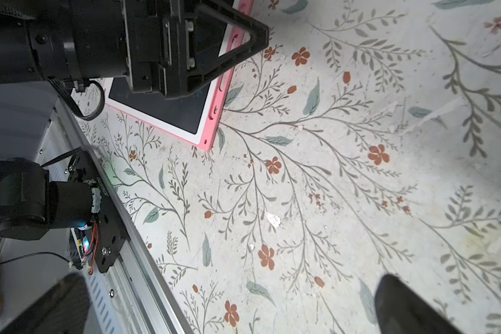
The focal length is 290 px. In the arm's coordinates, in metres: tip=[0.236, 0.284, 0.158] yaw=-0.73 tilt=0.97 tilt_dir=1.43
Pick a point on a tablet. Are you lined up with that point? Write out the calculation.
Tablet: at (186, 117)
Where the gripper would land, going straight down: (366, 253)
Error right in the picture ~ -0.184 m
Error up in the picture ~ 0.128 m
Picture right, in the arm's axes = (cos(yaw), sin(yaw)) = (cos(-0.73), sin(-0.73)) = (0.745, -0.667)
Picture up, in the arm's axes = (-sin(yaw), cos(yaw)) = (0.667, 0.745)
Move = error right * picture right + error up * picture up = -0.184 * (0.745, -0.667) + 0.128 * (0.667, 0.745) = (-0.052, 0.218) m
Target = tip + move = (0.236, 0.284) + (-0.052, 0.218) = (0.184, 0.502) m
Distance to move = sqrt((-0.052)**2 + 0.218**2) = 0.224 m
Lined up (within 0.02 m)? 0.224 >= 0.02, so no
